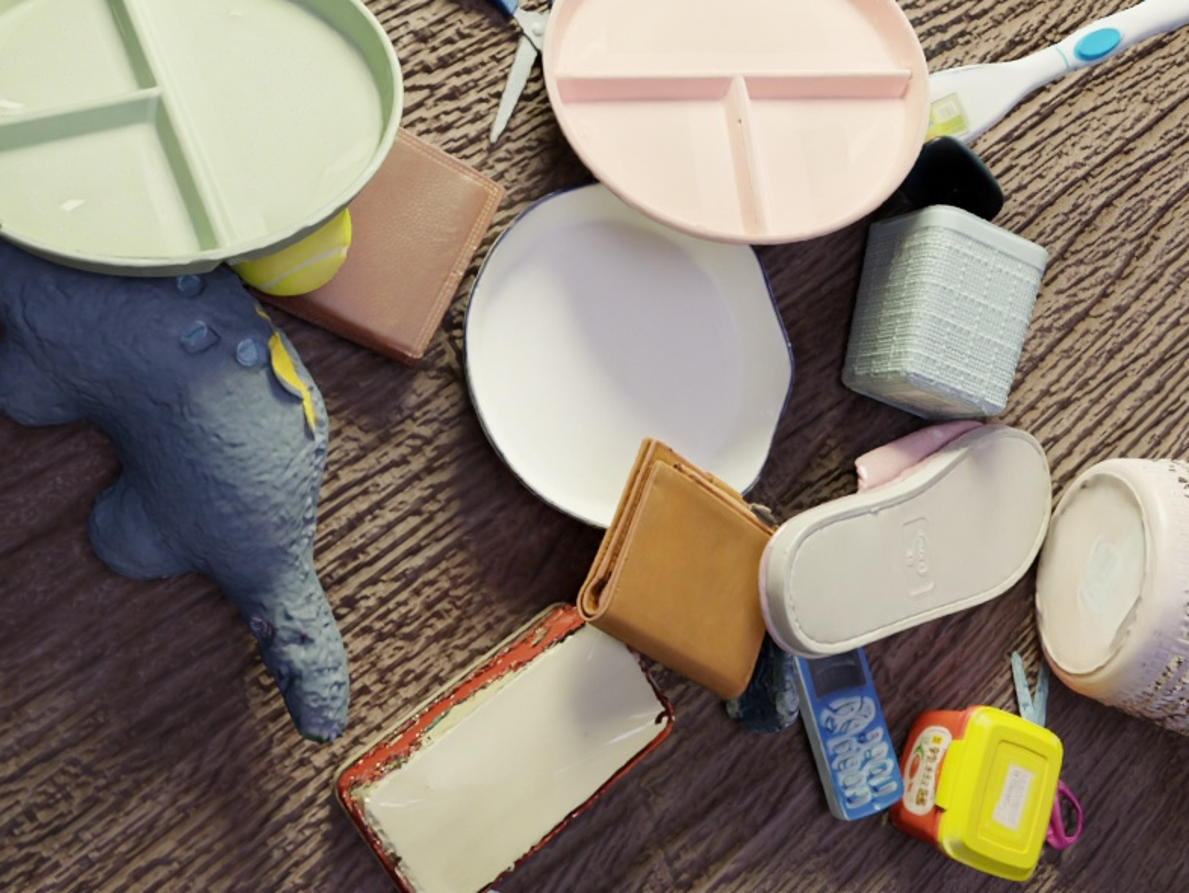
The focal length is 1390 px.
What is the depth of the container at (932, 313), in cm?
87.9
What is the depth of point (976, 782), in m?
0.807
